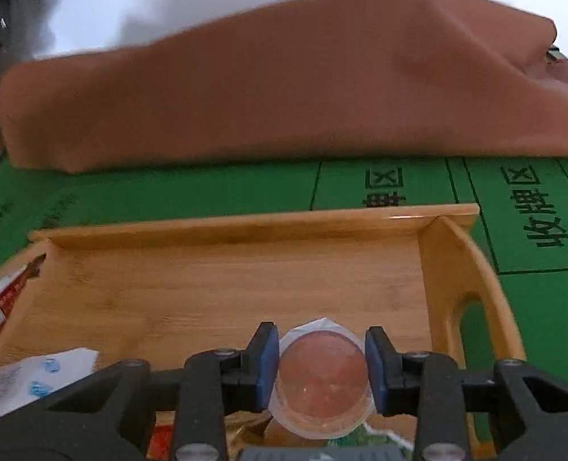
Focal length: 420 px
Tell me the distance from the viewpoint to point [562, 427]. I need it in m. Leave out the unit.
0.053
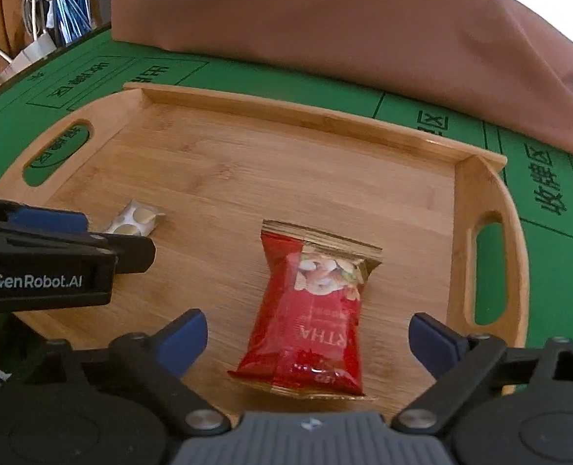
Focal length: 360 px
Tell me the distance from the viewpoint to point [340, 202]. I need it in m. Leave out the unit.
0.246
